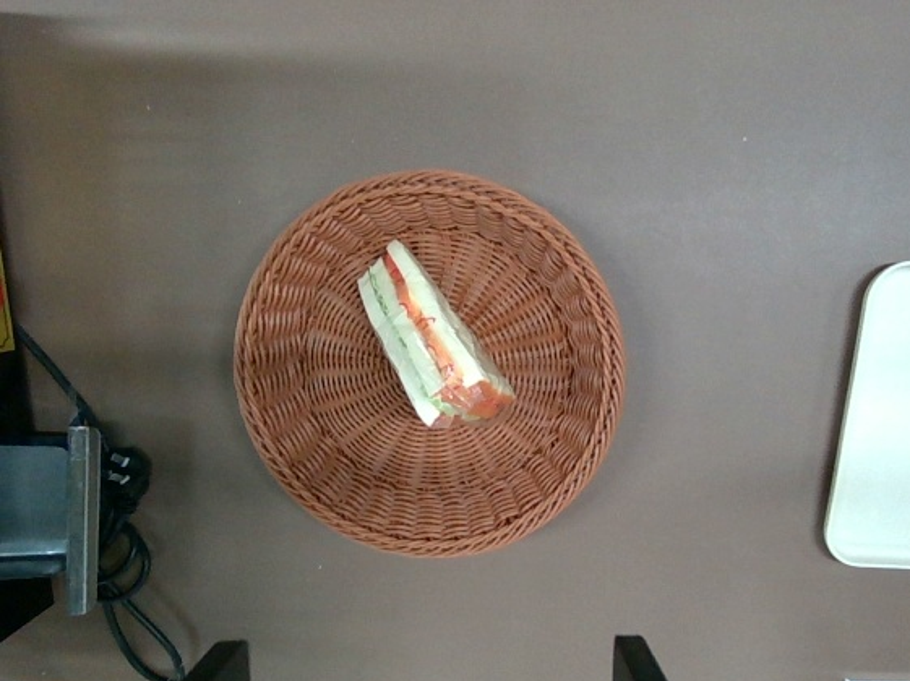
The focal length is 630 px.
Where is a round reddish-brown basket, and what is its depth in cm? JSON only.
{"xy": [406, 487], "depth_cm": 53.4}
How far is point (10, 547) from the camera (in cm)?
49.4
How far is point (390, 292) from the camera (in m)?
0.451
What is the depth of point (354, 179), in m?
0.495
